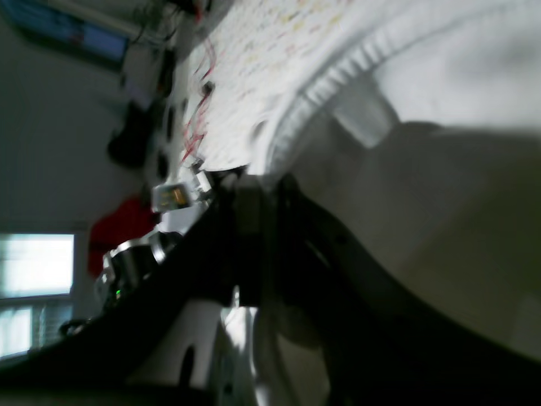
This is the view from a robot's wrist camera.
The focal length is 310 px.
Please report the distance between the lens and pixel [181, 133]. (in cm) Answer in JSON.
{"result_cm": 58.9}
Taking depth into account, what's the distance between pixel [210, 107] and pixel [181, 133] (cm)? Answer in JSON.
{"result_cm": 12.7}
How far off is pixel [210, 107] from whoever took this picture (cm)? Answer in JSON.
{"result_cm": 48.9}
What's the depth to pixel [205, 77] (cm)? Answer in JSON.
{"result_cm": 52.1}
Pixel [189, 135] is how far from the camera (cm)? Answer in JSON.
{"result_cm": 55.2}
